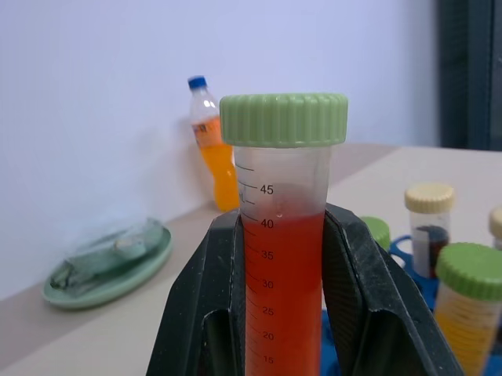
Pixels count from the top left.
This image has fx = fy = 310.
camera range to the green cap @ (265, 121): 3 in
